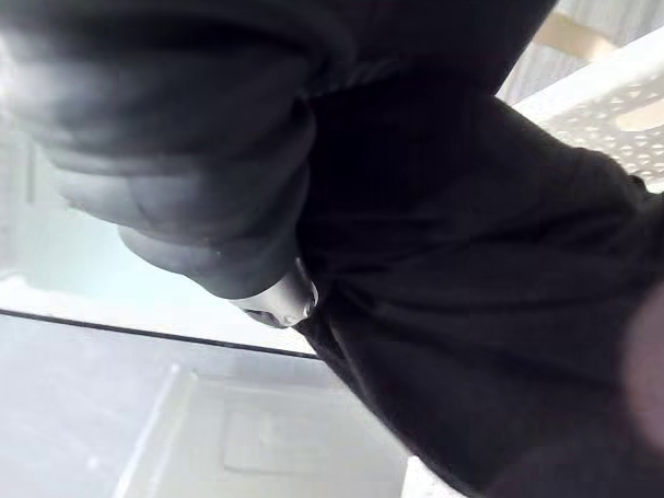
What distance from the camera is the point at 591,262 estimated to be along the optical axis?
0.090m

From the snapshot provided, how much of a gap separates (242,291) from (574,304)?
83 millimetres

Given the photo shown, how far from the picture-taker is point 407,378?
99 mm

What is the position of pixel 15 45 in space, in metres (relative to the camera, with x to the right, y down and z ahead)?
(-0.031, -0.020, 0.032)

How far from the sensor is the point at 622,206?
0.092 m

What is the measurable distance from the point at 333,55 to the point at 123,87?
3.0 centimetres

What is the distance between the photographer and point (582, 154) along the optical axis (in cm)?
9.0

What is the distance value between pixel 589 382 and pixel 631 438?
0.054 feet

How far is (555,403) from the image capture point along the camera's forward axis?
0.087m

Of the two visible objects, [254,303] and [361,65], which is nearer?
[361,65]

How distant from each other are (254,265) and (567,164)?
7.9 cm

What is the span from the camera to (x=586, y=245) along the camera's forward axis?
0.092 m

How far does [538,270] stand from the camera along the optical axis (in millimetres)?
86

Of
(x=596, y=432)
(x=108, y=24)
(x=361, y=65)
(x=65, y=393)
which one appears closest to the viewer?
(x=108, y=24)

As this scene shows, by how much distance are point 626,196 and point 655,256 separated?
18 mm

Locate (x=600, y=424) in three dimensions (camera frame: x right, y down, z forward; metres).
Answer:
(0.068, 0.045, 0.084)

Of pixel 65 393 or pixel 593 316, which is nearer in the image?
pixel 593 316

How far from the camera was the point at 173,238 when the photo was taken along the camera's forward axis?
0.060m

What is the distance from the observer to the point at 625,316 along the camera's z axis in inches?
3.23

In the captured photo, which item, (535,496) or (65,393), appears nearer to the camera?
(535,496)

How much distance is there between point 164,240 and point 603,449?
116mm

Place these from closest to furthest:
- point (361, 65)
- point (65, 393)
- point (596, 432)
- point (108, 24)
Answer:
point (108, 24)
point (361, 65)
point (596, 432)
point (65, 393)

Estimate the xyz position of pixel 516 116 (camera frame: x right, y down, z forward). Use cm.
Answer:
(4.2, -3.0, 7.8)
